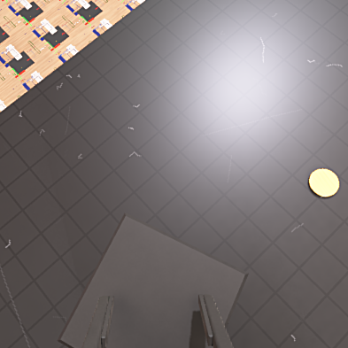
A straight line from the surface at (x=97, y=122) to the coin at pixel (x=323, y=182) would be 15.5 centimeters long.
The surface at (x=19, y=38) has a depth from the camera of 132.7 centimeters.
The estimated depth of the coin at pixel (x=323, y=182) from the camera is 23.0 centimeters.
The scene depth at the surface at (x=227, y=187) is 23.2 centimeters.
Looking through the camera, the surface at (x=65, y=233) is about 22.3 centimeters away.
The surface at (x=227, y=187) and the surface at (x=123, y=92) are 10.0 centimeters apart.
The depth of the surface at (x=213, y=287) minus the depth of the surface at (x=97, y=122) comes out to -9.4 centimeters.
